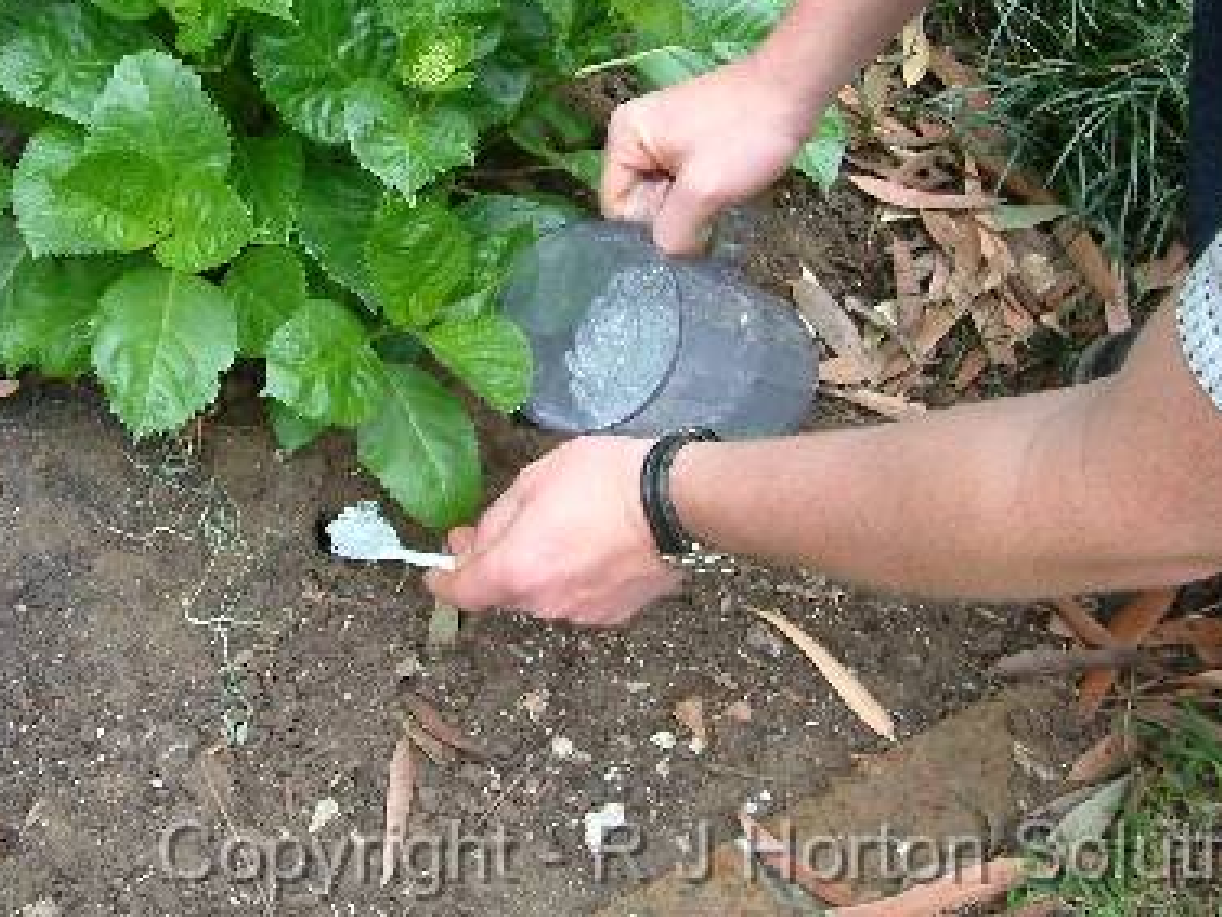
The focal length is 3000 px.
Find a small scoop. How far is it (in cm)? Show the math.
Position in the image: (375, 541)
Edges: (329, 521), (453, 567)
Size in the image = √((453 − 329)² + (567 − 521)²) = 132 px
True size ≈ 6.3 cm
Depth = focal length × true size / size in the image = 3000 × 6.3 / 132 = 143.2 cm
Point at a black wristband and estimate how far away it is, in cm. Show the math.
Position in the image: (664, 489)
Edges: (661, 554), (674, 434)
Size in the image = √((674 − 661)² + (554 − 434)²) = 121 px
True size ≈ 5.2 cm
Depth = focal length × true size / size in the image = 3000 × 5.2 / 121 = 128.9 cm
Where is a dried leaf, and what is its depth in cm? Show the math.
Position in the image: (833, 674)
Edges: (749, 609), (895, 736)
Size in the image = √((895 − 749)² + (736 − 609)²) = 194 px
True size ≈ 9.6 cm
Depth = focal length × true size / size in the image = 3000 × 9.6 / 194 = 148.5 cm
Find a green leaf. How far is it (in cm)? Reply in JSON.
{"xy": [320, 53], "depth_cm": 141.9}
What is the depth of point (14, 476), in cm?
145.2
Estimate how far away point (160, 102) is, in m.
1.369
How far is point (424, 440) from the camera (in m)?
1.418
